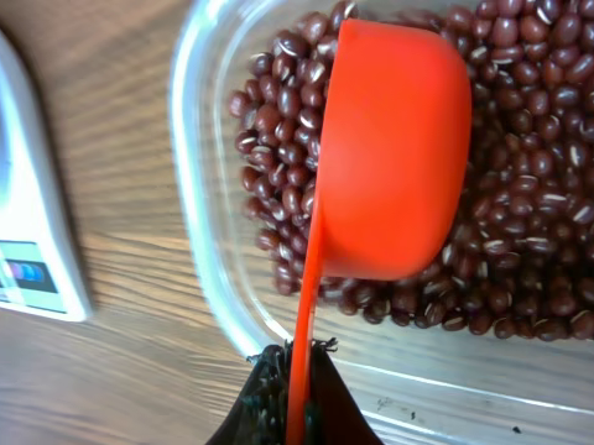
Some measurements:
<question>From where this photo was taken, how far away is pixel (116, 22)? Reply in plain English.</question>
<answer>The camera is 21.0 centimeters from pixel (116, 22).</answer>
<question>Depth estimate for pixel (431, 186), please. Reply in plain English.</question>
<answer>8.5 centimeters, roughly.</answer>
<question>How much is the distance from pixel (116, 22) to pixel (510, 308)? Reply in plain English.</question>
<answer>It comes to 22.3 centimeters.</answer>
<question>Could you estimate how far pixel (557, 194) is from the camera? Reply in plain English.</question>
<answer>About 10.1 centimeters from the camera.</answer>
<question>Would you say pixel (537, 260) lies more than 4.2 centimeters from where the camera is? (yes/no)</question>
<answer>Yes.</answer>
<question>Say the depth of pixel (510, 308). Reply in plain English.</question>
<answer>Close to 10.8 centimeters.</answer>
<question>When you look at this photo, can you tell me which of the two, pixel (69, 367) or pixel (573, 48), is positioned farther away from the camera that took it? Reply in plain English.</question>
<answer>I think pixel (69, 367).</answer>
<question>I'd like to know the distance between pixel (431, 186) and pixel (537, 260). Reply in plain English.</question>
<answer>approx 4.5 centimeters</answer>
